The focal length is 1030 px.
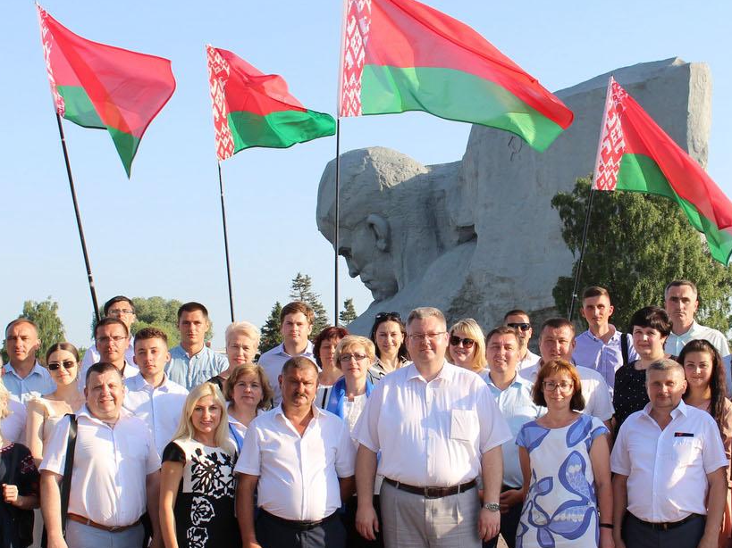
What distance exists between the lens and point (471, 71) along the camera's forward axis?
8294 millimetres

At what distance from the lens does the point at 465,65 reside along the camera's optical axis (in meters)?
8.28

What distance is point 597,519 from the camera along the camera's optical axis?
521 cm

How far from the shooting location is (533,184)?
40.0m

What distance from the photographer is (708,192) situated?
931 cm

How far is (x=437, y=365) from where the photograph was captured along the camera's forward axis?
17.2ft

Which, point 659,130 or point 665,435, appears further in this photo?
point 659,130

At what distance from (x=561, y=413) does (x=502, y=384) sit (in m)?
0.65

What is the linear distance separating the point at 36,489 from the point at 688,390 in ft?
11.6

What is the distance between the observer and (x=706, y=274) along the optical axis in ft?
104

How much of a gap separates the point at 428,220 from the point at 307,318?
135 ft

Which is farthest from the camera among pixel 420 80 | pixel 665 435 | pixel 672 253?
pixel 672 253

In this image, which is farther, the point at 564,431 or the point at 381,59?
the point at 381,59

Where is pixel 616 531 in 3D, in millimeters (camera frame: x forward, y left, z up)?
(5217, -1303, -1342)

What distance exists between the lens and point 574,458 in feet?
17.0

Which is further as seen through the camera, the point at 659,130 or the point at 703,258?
the point at 703,258

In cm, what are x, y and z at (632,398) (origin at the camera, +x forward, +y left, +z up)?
(600, -159, -74)

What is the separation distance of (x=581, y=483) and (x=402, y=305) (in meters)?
39.1

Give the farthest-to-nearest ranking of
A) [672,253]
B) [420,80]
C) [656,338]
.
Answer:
[672,253], [420,80], [656,338]

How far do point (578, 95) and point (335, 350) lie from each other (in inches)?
1286

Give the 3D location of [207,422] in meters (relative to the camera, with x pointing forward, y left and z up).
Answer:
(5.36, 0.82, -0.78)

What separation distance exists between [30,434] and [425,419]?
2163mm

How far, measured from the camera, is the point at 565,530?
16.9 feet
